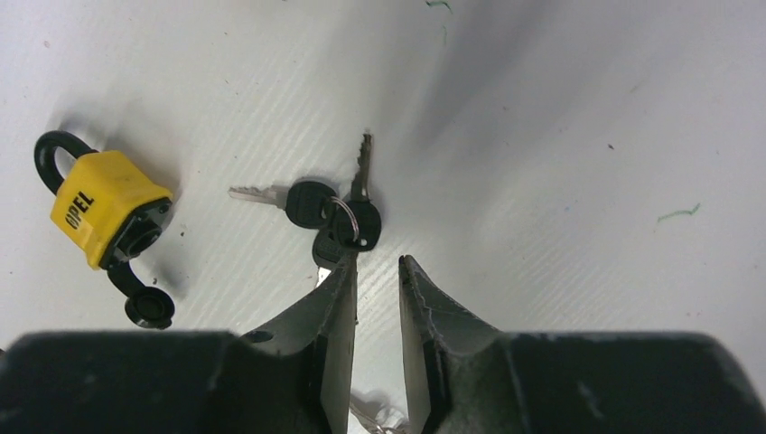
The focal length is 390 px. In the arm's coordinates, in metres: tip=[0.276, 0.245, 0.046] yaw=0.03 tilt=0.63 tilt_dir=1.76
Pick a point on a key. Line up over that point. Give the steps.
Key: pixel (304, 202)
Spot straight below the gripper: (387, 232)
Error right in the picture: about -0.038 m
Error up in the picture: about 0.014 m
Picture right, in the arm's axes = (cos(yaw), sin(yaw)) = (cos(0.03), sin(0.03)) = (1.000, 0.030)
Picture up, in the arm's axes = (-sin(yaw), cos(yaw)) = (-0.030, 1.000)
Move = error right * picture right + error up * picture up = -0.038 * (1.000, 0.030) + 0.014 * (-0.030, 1.000) = (-0.038, 0.013) m
Target = tip + move = (0.276, 0.245) + (-0.038, 0.013) = (0.238, 0.258) m
Length of the move = sqrt((-0.038)^2 + 0.013^2) = 0.040 m
Lined up already (within 0.02 m)? 0.040 >= 0.02, so no
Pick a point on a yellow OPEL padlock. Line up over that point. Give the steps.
Yellow OPEL padlock: pixel (110, 205)
Spot straight below the gripper: (387, 232)
Error right in the picture: about -0.118 m
Error up in the picture: about 0.017 m
Picture right, in the arm's axes = (cos(yaw), sin(yaw)) = (cos(0.03), sin(0.03)) = (1.000, 0.030)
Picture up, in the arm's axes = (-sin(yaw), cos(yaw)) = (-0.030, 1.000)
Move = error right * picture right + error up * picture up = -0.118 * (1.000, 0.030) + 0.017 * (-0.030, 1.000) = (-0.119, 0.013) m
Target = tip + move = (0.276, 0.245) + (-0.119, 0.013) = (0.157, 0.258) m
Length of the move = sqrt((-0.119)^2 + 0.013^2) = 0.120 m
Lined up already (within 0.02 m)? 0.120 >= 0.02, so no
